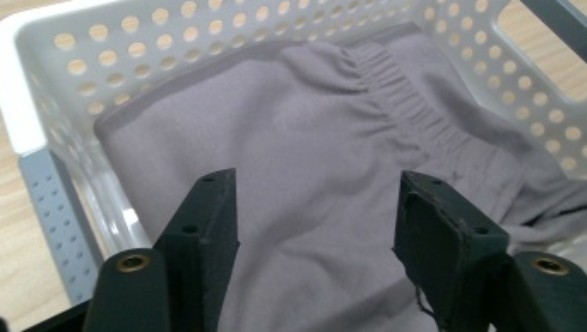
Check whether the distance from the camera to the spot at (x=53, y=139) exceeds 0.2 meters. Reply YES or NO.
NO

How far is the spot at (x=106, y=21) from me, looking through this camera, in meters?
0.170 meters

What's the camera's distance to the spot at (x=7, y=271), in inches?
7.1 inches

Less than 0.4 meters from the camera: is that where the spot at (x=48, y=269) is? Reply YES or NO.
YES

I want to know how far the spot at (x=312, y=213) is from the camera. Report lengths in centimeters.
19.5 centimeters

